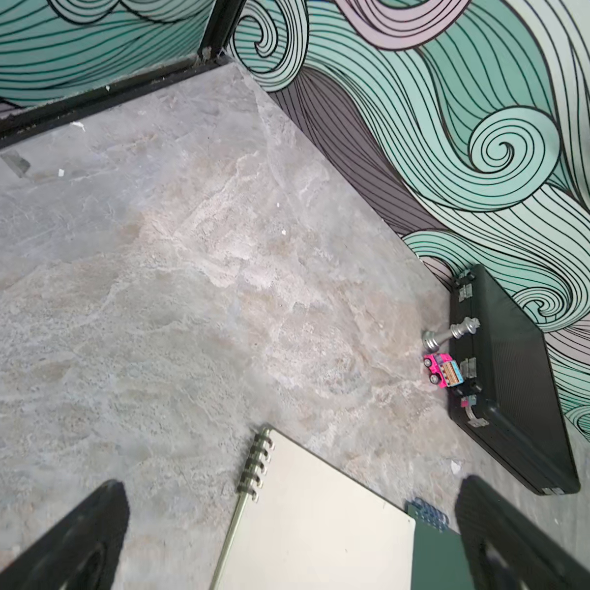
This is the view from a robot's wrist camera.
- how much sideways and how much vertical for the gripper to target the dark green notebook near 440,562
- 6.0 inches to the right, then 11.4 inches down
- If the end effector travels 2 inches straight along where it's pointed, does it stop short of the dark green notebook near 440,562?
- Yep
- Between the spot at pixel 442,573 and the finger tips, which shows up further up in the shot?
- The finger tips
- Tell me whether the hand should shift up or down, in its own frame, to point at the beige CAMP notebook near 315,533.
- Down
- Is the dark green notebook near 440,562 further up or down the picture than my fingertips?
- Down
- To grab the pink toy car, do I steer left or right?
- Right
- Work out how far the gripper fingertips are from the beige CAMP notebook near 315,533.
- About 8.8 inches
